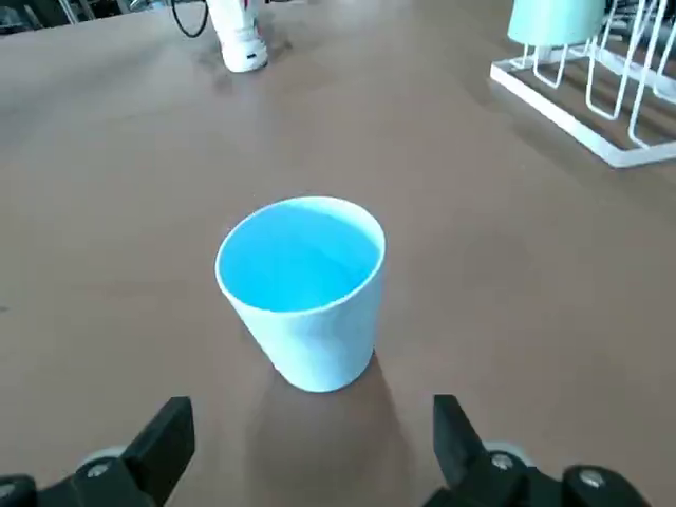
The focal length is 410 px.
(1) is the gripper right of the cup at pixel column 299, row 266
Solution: Yep.
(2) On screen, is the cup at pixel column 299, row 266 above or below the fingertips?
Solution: Above.
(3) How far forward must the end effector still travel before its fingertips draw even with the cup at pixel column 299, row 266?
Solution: 0.080 metres.
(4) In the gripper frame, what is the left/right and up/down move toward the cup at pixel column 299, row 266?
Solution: Left: 0.014 metres, then up: 0.039 metres.
